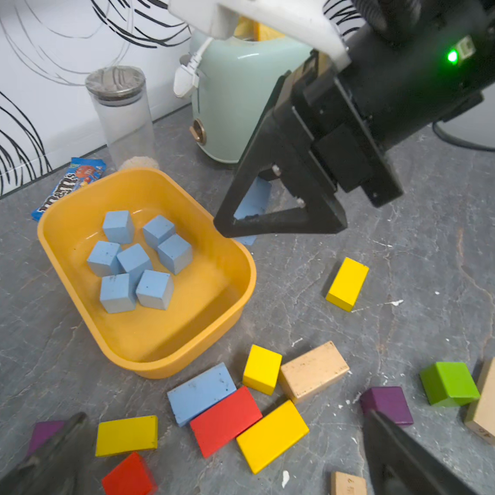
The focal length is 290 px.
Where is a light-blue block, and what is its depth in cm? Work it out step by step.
Pixel: (193, 397)
Edge pixels: (172, 410), (230, 378)
Size in the image = sqrt((230 - 172)^2 + (410 - 378)^2) = 66 px
Actual size: about 5.9 cm
Distance = focal length * actual size / size in the image = 290 * 5.9 / 66 = 25.9 cm
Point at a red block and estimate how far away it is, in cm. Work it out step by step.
Pixel: (234, 415)
Edge pixels: (196, 440), (254, 401)
Size in the image = sqrt((254 - 196)^2 + (440 - 401)^2) = 70 px
Actual size: about 5.9 cm
Distance = focal length * actual size / size in the image = 290 * 5.9 / 70 = 24.4 cm
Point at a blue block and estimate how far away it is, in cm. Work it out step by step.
Pixel: (173, 250)
Edge pixels: (163, 241), (186, 265)
Size in the image = sqrt((186 - 163)^2 + (265 - 241)^2) = 33 px
Actual size: about 3.9 cm
Distance = focal length * actual size / size in the image = 290 * 3.9 / 33 = 34.3 cm
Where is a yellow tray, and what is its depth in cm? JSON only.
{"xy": [150, 341], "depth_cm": 31.3}
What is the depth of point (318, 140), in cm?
12.8
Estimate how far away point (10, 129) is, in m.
0.455
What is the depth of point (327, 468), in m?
0.251
